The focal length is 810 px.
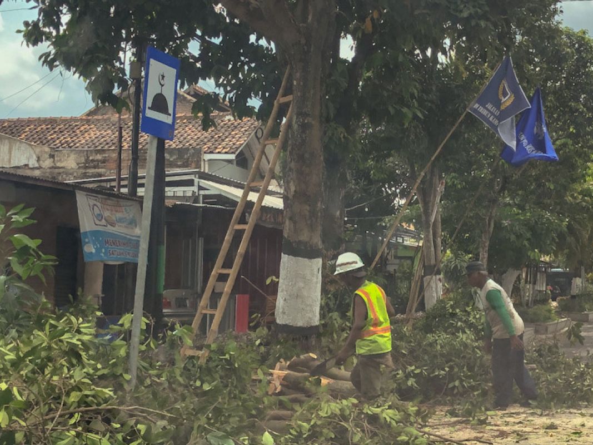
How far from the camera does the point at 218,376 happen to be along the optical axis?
649 cm

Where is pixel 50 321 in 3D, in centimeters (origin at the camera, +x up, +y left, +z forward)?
(-63, 155, 511)

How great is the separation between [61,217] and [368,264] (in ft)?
53.0

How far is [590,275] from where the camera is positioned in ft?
146

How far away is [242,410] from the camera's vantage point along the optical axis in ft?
19.1

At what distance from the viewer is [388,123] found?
13.0m

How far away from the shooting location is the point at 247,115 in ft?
42.4

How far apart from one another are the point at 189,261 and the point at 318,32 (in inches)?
348

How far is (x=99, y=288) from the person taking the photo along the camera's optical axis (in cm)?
1487

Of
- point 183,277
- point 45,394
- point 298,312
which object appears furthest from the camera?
point 183,277

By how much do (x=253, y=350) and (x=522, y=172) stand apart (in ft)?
40.4

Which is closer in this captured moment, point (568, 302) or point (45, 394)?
point (45, 394)

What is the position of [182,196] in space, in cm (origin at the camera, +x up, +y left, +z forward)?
(55, 245, 1733)

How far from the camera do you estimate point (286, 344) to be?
28.1 feet

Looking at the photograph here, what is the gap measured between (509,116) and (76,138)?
2081cm

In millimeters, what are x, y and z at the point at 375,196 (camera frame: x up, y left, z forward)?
(892, -2686, 27386)

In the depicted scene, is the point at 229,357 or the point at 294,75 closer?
the point at 229,357

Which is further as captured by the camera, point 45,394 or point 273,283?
point 273,283

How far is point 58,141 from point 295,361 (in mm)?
23911

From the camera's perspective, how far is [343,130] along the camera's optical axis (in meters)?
11.2

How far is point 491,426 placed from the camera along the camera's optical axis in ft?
25.5

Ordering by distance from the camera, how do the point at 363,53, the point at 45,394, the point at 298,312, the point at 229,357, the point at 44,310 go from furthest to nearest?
the point at 363,53, the point at 298,312, the point at 229,357, the point at 44,310, the point at 45,394

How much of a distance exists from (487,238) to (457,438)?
40.0 ft
